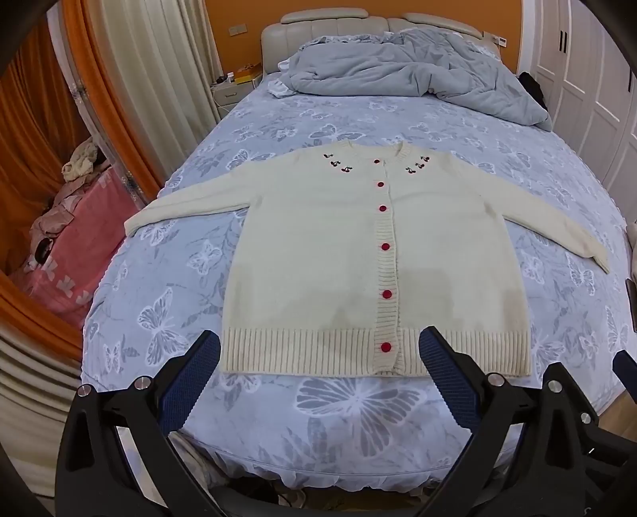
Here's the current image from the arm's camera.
**Question:** Depth estimate for the bed seen at (358,401), please. Roughly is fine. Tell me briefly.
**Answer:** From the lens, the bed seen at (358,401) is about 26 cm away.

**Question:** Depth of point (293,64) from the viewer? Roughly is fine. Tell me briefly.
**Answer:** The camera is separated from point (293,64) by 106 cm.

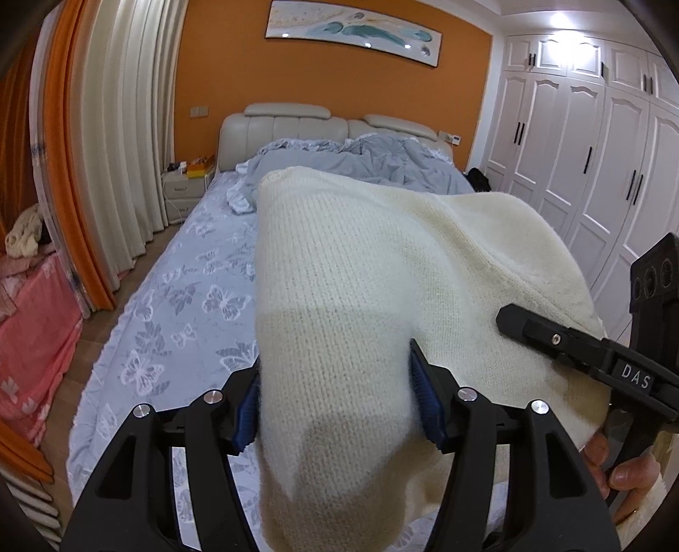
**Question:** Depth estimate for the cream knitted garment seen at (382,276), please. Roughly is fine. Tell me briefly.
**Answer:** From the lens, the cream knitted garment seen at (382,276) is about 11 cm away.

**Question:** Depth of the nightstand seen at (186,186) from the viewer? Roughly is fine. Tell me briefly.
**Answer:** The camera is separated from the nightstand seen at (186,186) by 158 cm.

